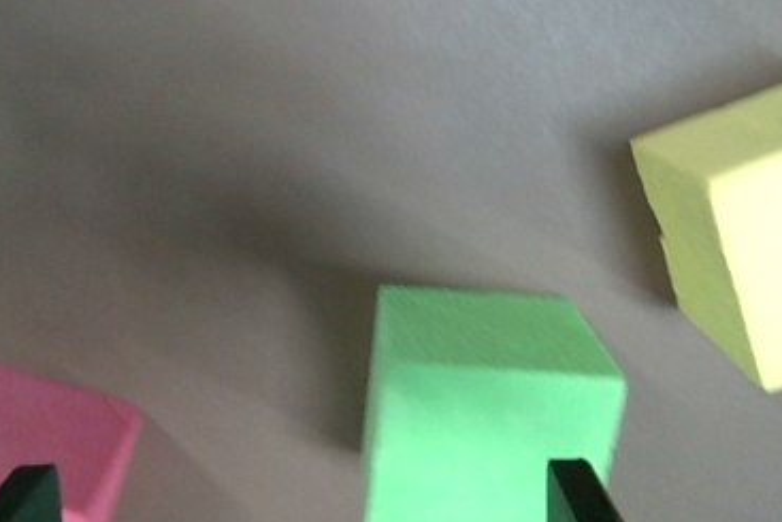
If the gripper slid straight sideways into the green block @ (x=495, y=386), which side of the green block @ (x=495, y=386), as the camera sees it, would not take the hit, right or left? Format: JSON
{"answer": "right"}
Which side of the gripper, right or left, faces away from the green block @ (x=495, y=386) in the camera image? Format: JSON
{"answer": "left"}
